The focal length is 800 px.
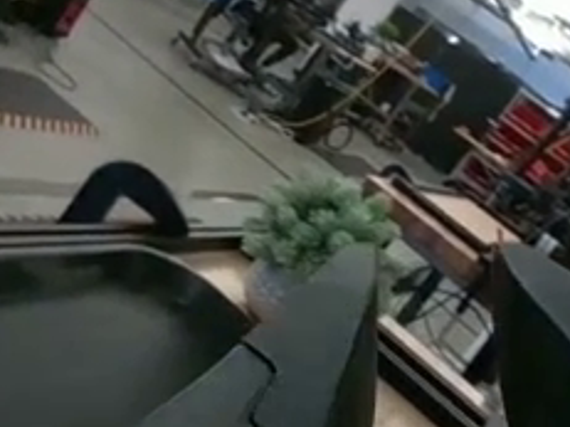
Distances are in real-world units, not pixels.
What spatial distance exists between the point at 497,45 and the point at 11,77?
2.88 metres

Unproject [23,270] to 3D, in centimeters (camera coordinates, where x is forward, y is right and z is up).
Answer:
(52.0, -16.0, -3.4)

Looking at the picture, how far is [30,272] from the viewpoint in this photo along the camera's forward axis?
1.725ft

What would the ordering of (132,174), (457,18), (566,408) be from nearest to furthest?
(566,408) < (132,174) < (457,18)

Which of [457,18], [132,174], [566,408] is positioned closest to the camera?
[566,408]

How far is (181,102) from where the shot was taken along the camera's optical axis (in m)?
4.97

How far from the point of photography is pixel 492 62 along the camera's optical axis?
16.055 feet

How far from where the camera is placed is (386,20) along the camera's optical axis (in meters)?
5.14

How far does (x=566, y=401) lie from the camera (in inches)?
2.97

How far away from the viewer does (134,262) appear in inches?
24.72

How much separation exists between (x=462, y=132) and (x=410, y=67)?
53.9cm

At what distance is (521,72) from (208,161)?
2.04 meters

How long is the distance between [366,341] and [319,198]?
2.023ft

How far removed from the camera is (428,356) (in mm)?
863

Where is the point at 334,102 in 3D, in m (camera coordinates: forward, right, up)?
(5.288, 0.338, 0.744)

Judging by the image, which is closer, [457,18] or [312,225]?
[312,225]

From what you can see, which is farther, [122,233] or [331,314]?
[122,233]

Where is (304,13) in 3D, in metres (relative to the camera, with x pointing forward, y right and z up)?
(5.320, 0.140, 1.351)

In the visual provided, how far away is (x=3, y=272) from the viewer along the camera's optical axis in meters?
0.51

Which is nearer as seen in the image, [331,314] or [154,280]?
[331,314]

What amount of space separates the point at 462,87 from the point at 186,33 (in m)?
2.03

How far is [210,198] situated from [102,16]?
228.6 centimetres

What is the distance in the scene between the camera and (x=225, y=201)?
390.2 cm
